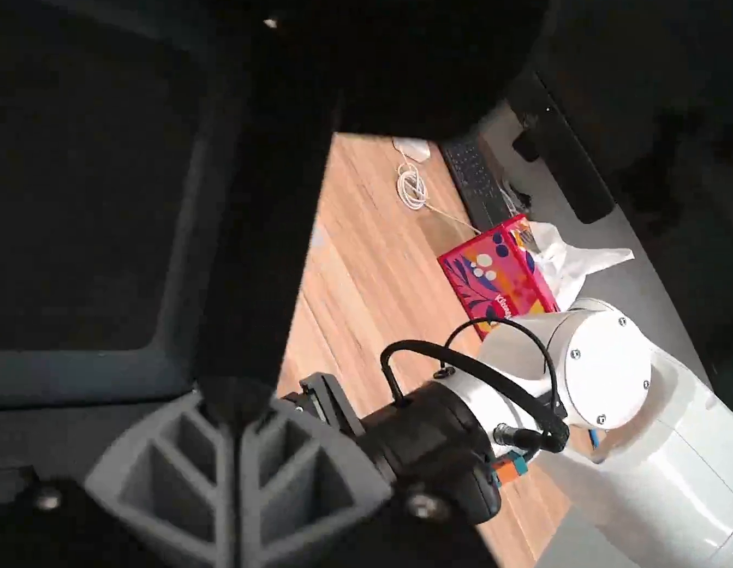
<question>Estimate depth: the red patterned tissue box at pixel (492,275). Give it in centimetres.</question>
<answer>Around 84.7 centimetres</answer>
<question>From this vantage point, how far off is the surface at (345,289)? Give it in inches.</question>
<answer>Around 27.0 inches</answer>
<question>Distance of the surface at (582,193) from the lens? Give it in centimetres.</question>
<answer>Around 107.8 centimetres</answer>
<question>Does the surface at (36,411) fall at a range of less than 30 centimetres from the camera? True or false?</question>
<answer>True</answer>
